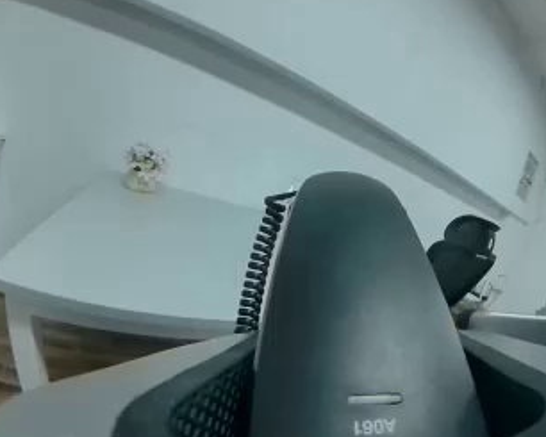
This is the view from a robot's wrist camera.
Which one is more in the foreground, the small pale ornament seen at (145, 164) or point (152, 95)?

The small pale ornament seen at (145, 164)

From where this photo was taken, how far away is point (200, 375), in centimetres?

7.8 cm

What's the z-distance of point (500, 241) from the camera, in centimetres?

227.8 cm

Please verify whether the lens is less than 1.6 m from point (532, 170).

No

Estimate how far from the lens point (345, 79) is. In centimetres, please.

121.0 cm

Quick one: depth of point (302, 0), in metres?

1.027 m

